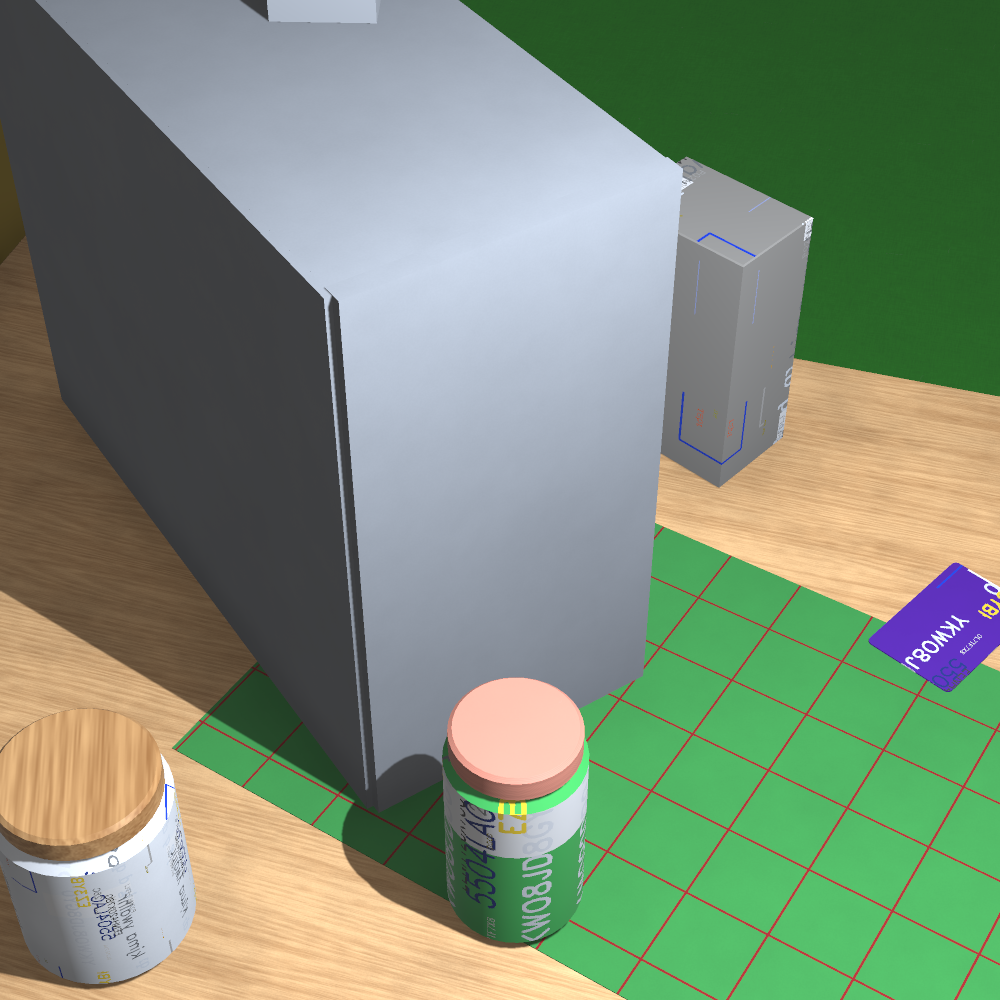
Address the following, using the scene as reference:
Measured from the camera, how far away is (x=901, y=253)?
7.740 ft

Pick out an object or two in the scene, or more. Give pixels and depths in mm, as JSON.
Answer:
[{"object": "jar", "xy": [515, 809], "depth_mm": 790}]

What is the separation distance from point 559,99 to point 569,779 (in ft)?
0.981

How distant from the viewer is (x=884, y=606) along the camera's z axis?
1.024 metres

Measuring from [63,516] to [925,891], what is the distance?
534 millimetres

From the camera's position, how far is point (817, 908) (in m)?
0.878

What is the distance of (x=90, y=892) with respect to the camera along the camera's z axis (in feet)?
2.606

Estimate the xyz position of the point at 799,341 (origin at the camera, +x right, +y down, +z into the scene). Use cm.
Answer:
(36.6, -19.4, 222.7)

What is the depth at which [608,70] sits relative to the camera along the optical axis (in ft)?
8.836

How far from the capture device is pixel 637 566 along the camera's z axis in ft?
3.020

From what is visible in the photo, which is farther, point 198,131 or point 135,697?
point 135,697

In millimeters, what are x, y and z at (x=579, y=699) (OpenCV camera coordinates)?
(42, 105, 964)

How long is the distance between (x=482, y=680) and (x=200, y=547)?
19.6 cm

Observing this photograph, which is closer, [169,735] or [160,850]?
[160,850]

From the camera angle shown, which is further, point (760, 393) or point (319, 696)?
point (760, 393)

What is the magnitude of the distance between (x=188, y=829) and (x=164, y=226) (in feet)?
0.987

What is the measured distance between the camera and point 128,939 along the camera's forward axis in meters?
0.826

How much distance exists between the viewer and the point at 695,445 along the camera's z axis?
108.9cm
